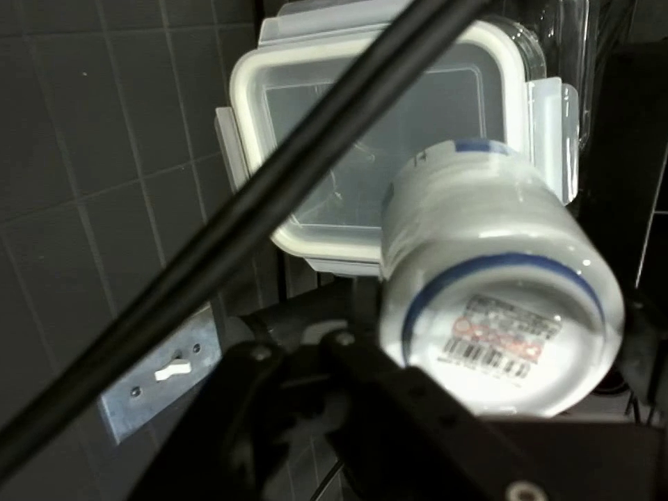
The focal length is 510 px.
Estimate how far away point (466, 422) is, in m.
0.086
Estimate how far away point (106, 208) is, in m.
0.353
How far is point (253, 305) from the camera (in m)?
0.503
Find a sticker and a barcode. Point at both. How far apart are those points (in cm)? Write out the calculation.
Sticker: pixel (500, 335), depth ~ 14.2 cm
Barcode: pixel (463, 350), depth ~ 14.4 cm
Gap in the image plane ~ 1.1 cm
Depth gap = 14.4 - 14.2 = 0.2 cm
Total distance = sqrt(gap in the image plane**2 + depth gap**2) = sqrt(1.1**2 + 0.2**2) = 1.1 cm
